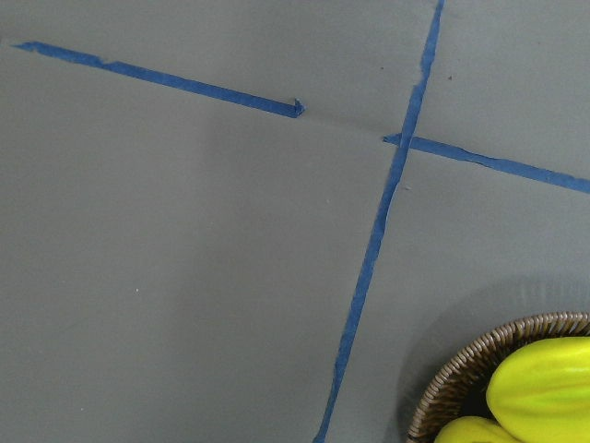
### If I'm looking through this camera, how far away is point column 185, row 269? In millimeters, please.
About 362mm.

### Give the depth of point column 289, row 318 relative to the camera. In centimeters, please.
About 35.4cm.

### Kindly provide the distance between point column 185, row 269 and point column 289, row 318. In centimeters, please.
About 9.7cm.

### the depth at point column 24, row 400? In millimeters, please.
About 374mm.

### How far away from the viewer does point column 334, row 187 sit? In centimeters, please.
About 35.1cm.

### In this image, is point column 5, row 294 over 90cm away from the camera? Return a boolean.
False

